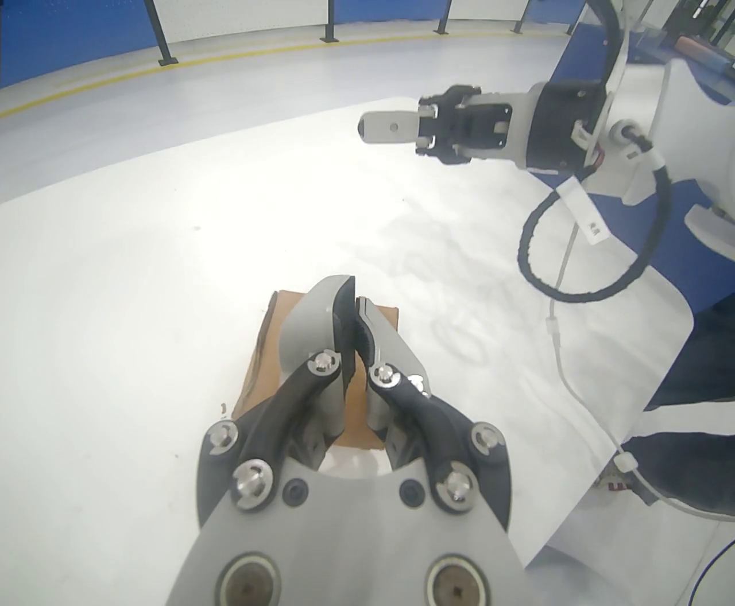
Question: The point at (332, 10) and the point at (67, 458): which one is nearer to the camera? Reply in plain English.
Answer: Comparing how far the point at (332, 10) and the point at (67, 458) are from the camera, the nearer is the point at (67, 458).

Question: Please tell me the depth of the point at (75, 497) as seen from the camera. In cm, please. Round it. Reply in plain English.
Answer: The estimated depth of the point at (75, 497) from the camera is 17 cm.

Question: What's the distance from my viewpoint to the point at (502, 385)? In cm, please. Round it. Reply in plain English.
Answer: The camera sees the point at (502, 385) at a depth of 24 cm.

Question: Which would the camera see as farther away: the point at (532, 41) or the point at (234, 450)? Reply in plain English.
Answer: Comparing the point at (532, 41) with the point at (234, 450), the object at greater depth is the point at (532, 41).

